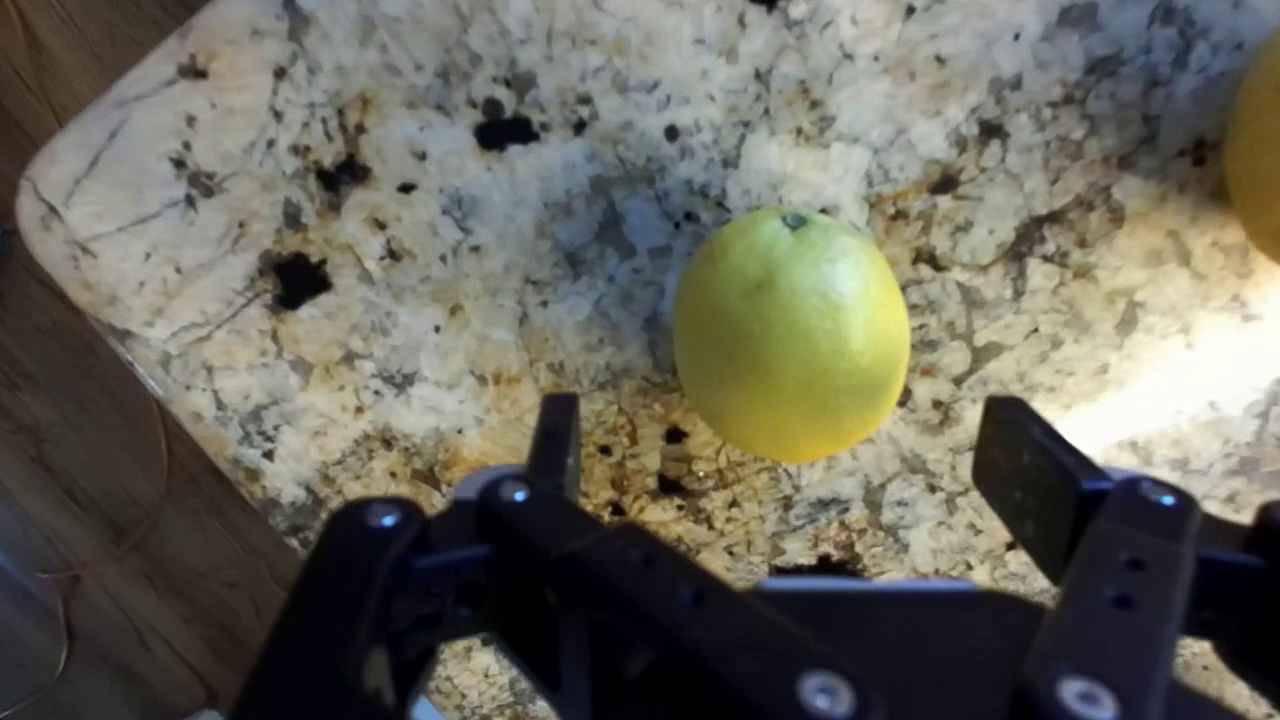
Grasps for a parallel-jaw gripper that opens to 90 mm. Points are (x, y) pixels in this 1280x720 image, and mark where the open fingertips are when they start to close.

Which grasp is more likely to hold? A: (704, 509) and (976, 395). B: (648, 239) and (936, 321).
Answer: B

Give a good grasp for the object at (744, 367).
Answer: [[641, 383], [931, 263]]

